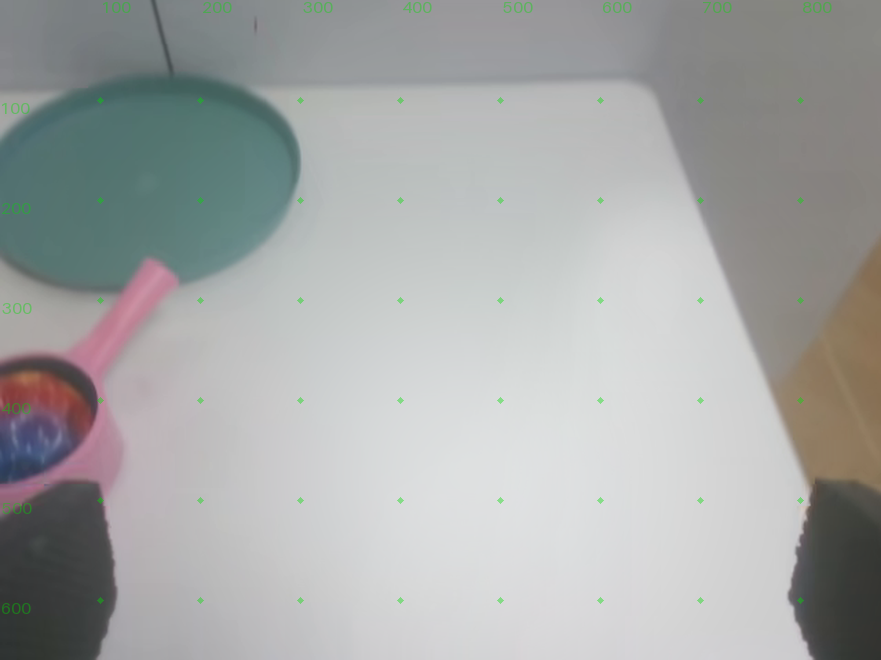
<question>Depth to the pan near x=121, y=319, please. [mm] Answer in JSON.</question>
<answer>{"answer_mm": 467}</answer>
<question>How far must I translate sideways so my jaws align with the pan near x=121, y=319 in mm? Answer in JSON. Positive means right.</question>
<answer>{"right_mm": -180}</answer>
